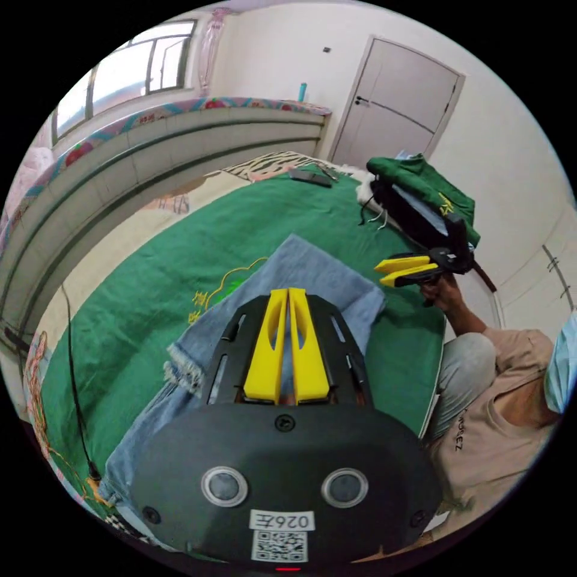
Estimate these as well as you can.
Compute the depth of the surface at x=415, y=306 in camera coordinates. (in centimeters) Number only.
45.0
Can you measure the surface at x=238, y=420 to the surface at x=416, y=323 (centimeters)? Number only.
54.4
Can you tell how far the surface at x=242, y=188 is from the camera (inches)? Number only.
23.0
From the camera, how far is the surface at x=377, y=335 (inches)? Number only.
15.1
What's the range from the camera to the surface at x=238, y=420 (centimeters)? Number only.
4.6
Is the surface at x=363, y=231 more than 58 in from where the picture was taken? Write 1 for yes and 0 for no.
0
